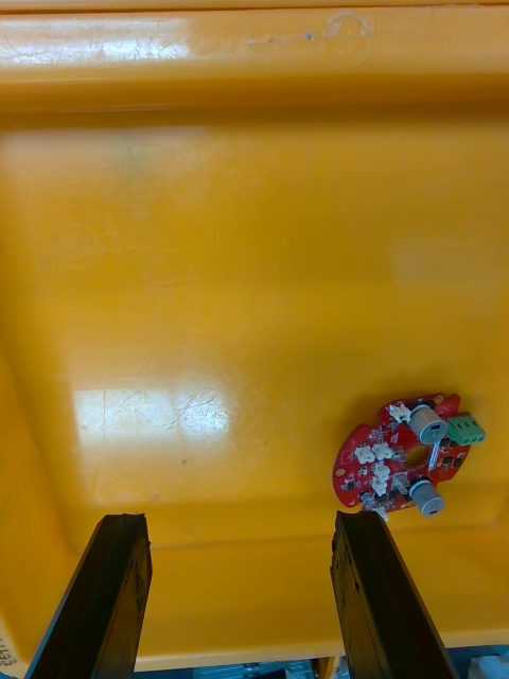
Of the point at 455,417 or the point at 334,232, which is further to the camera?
the point at 455,417

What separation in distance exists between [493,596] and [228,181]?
0.968 feet

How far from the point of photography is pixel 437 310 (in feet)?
0.693

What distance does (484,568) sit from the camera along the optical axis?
0.892ft

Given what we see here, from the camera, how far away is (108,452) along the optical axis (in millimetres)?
240

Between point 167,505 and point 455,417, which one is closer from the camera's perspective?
point 455,417

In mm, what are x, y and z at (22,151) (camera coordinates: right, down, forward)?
(-90, -72, 168)

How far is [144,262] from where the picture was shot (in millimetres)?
192

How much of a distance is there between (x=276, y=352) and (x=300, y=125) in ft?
0.350

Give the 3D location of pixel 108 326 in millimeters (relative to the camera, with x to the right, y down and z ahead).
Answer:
(-67, -1, 205)

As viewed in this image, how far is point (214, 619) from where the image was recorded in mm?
257

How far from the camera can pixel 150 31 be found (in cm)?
10.6

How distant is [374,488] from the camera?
9.62 inches

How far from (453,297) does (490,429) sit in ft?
0.318

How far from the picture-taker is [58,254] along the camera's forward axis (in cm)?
18.8

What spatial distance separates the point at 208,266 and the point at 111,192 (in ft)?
0.172

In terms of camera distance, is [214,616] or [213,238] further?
[214,616]

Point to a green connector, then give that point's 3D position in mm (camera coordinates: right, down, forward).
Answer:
(464, 430), at (124, 57, 232)
